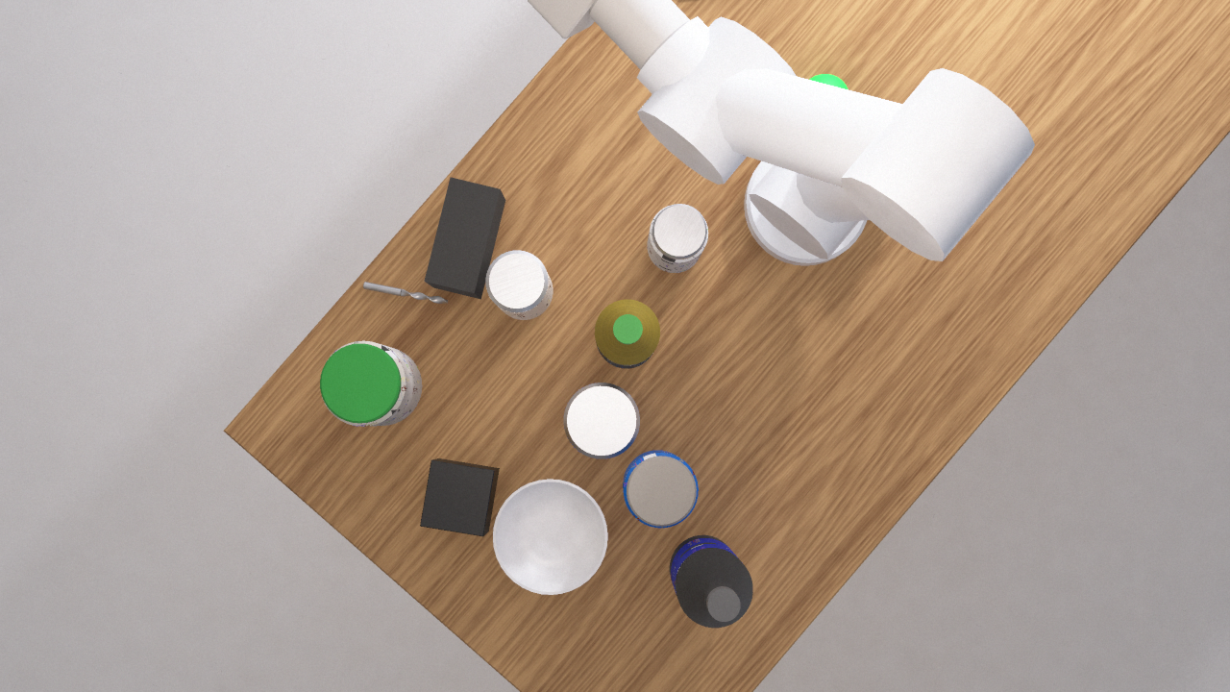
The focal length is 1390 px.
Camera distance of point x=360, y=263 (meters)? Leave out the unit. 2.21
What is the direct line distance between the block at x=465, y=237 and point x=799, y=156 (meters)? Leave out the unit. 0.45
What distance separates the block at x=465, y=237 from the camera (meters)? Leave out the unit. 1.51
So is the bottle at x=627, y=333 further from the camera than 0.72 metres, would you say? yes
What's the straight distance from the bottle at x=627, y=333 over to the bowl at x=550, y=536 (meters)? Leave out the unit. 0.29
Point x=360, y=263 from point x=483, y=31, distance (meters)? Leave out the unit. 0.42
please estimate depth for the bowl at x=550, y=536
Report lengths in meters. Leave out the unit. 1.56
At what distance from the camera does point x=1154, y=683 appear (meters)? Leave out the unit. 2.18
